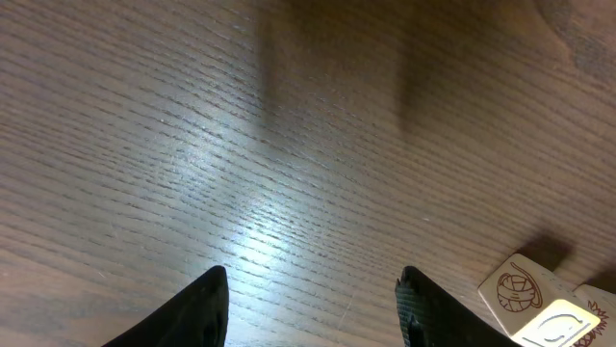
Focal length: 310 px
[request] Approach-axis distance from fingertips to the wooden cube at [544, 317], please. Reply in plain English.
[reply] The approach depth from the fingertips to the wooden cube at [544, 317] is about 24 millimetres.
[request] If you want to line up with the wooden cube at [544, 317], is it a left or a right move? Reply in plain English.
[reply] Relative to the gripper, the wooden cube at [544, 317] is on the right.
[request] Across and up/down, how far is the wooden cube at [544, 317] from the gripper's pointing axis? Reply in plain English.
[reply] The alignment correction needed for the wooden cube at [544, 317] in the tool frame is 104 millimetres right and 45 millimetres down.
